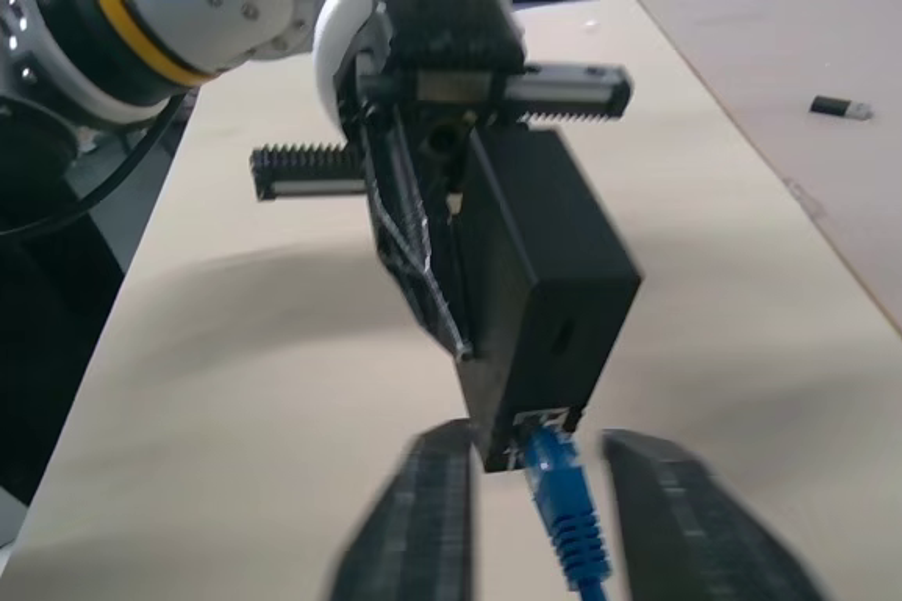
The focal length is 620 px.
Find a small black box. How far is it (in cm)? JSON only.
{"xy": [551, 274], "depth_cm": 9.5}
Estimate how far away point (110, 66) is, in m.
0.224
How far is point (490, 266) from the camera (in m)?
0.109
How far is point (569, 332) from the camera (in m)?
0.104
